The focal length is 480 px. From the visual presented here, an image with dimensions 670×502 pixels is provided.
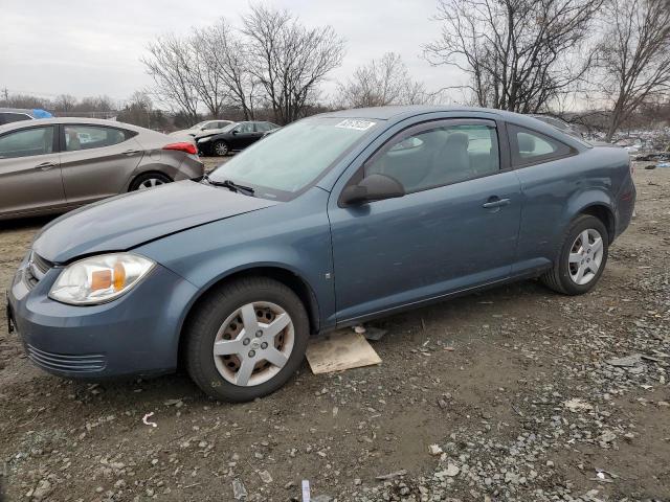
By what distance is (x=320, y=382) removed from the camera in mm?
2842

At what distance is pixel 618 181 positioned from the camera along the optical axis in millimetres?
3967

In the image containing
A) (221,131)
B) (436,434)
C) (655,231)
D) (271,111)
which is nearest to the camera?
(436,434)

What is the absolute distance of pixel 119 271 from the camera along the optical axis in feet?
7.57

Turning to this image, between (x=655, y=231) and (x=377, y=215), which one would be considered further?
(x=655, y=231)

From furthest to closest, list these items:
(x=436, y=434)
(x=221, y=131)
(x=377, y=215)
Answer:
(x=221, y=131)
(x=377, y=215)
(x=436, y=434)

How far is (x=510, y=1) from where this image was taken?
66.6 feet

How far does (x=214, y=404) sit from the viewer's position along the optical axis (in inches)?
104

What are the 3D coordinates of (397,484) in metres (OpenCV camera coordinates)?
(0.27, 1.01, 2.07)

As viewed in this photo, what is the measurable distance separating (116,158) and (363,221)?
4.88m

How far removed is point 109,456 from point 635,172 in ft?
46.0

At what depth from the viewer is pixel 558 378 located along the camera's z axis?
2840 millimetres

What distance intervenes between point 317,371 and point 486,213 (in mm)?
1521

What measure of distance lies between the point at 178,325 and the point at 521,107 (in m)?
22.9

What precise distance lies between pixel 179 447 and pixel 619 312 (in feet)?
10.7

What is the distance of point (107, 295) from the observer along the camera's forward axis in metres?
2.28

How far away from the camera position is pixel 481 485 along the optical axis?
2.06 m

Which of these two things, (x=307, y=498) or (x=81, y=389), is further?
(x=81, y=389)

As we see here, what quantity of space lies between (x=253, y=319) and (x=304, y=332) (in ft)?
1.08

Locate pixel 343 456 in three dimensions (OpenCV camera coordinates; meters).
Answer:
(0.04, 0.96, 2.25)

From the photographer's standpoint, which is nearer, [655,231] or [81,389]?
[81,389]

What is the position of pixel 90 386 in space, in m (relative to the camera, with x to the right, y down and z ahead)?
(-1.43, 0.79, 2.82)

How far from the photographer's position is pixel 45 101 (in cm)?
4897
